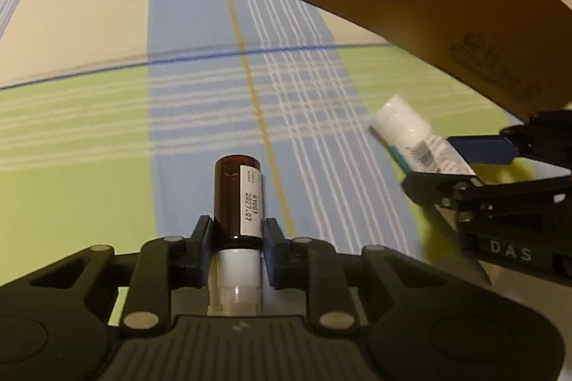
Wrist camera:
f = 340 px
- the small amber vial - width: 22 millimetres.
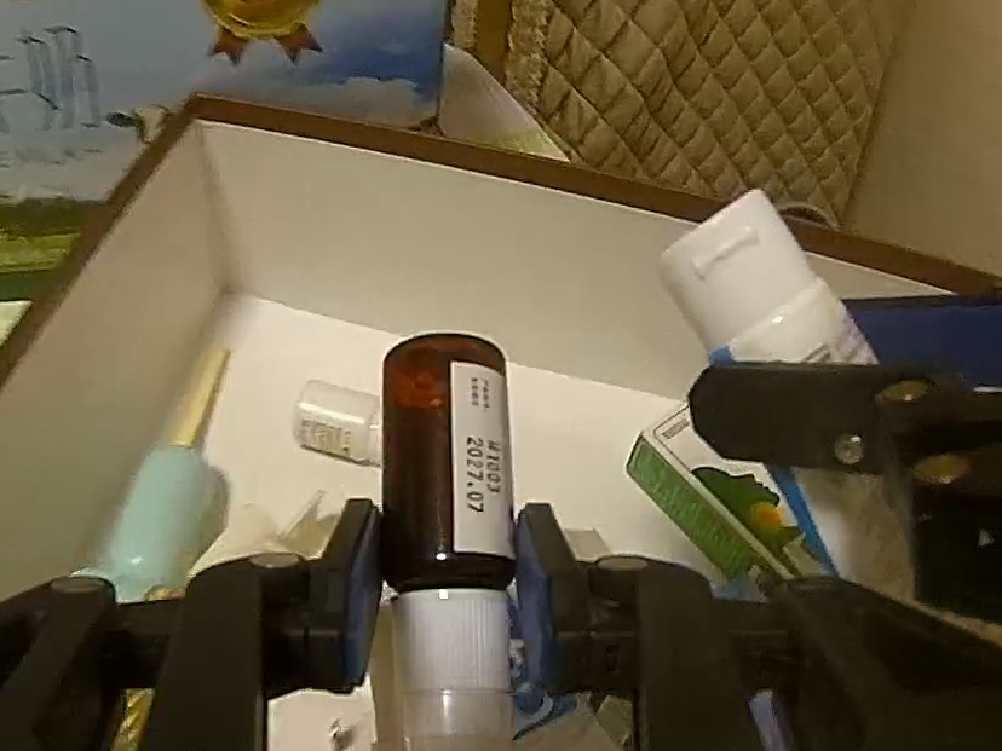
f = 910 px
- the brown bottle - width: 21 millimetres.
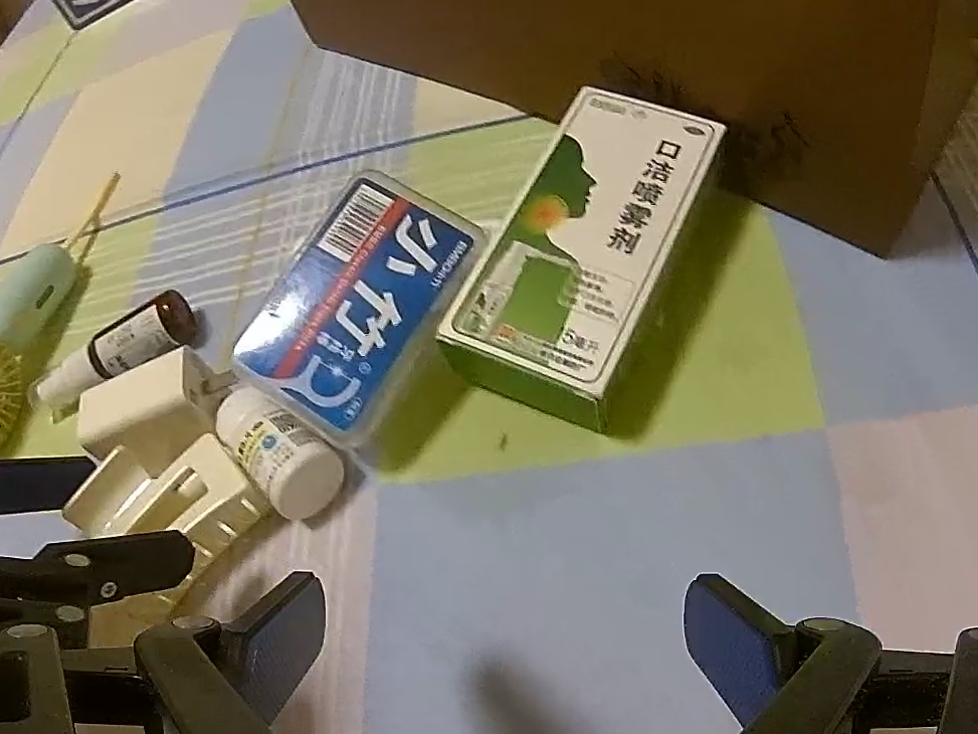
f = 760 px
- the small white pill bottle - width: 25 millimetres.
